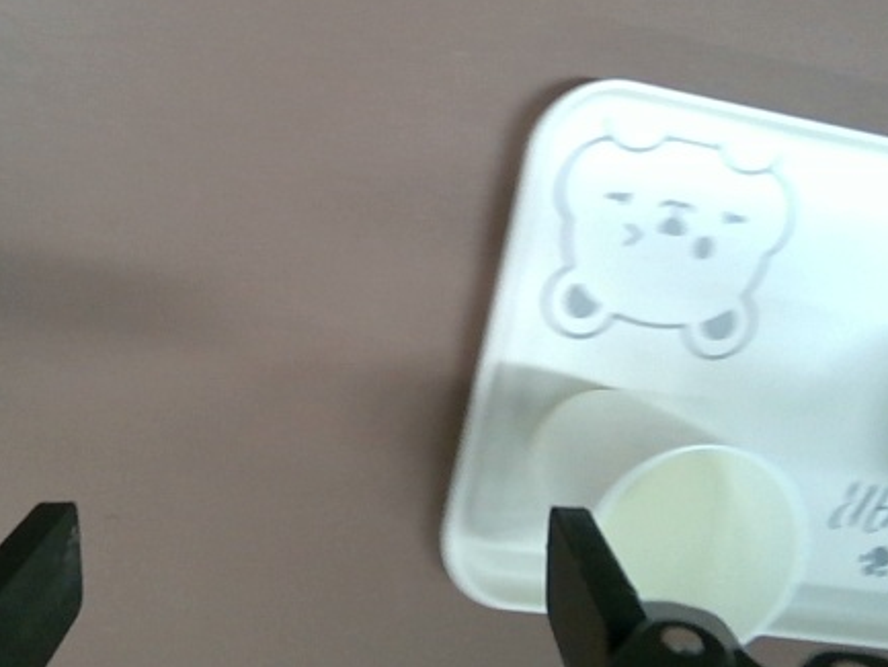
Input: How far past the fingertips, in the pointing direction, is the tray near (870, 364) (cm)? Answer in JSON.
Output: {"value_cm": 18.1}
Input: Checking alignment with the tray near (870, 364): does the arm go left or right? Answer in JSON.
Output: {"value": "right"}
